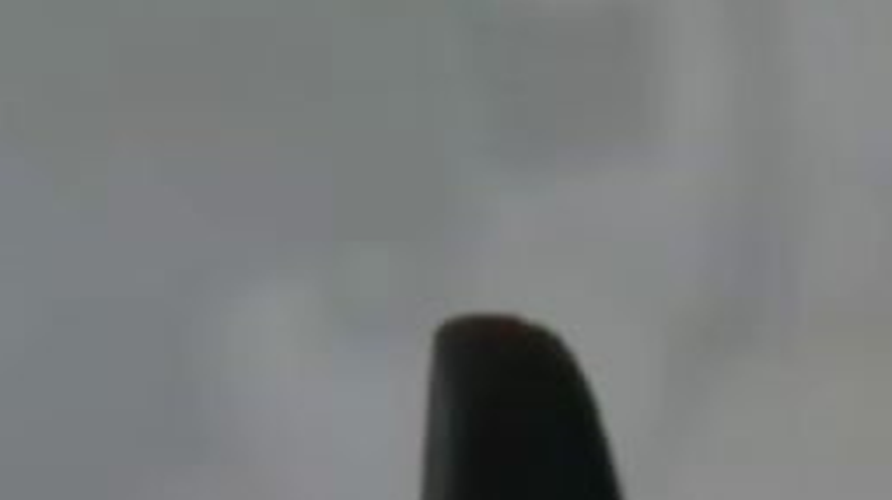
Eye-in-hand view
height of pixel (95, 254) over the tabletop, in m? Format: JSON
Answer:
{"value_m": 0.000}
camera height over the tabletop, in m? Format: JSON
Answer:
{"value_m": 0.313}
